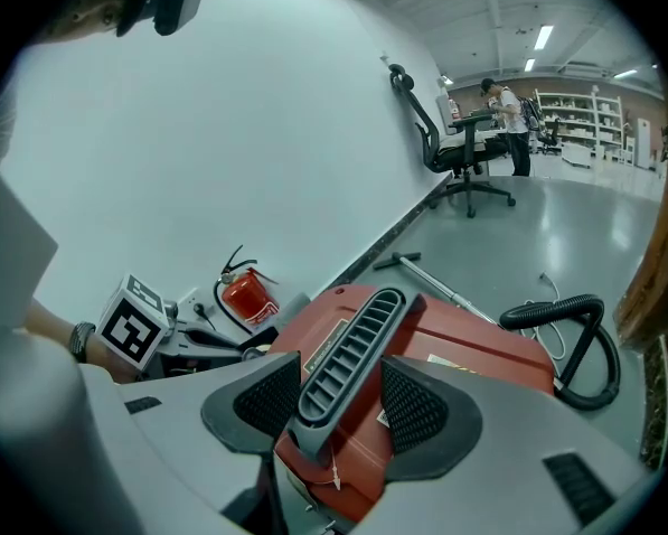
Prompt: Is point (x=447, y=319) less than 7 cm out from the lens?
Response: No

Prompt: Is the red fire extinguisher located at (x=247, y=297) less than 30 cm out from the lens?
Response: No

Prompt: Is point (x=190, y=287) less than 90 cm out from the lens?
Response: Yes

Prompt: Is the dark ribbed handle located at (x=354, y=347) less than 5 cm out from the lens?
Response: No

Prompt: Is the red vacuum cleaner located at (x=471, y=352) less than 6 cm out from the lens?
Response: No

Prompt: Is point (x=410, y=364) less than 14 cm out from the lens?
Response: Yes

